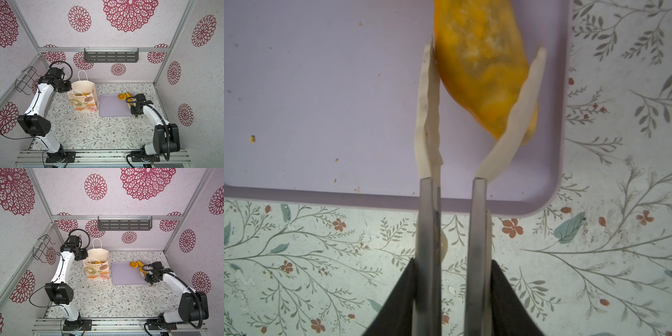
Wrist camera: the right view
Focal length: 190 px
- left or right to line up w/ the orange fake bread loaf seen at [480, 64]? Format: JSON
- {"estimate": "right"}
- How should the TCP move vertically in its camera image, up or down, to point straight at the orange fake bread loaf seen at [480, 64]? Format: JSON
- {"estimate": "up"}
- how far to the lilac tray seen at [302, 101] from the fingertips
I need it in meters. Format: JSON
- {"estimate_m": 0.210}
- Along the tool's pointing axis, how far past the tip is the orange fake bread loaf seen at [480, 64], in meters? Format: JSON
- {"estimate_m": 0.065}
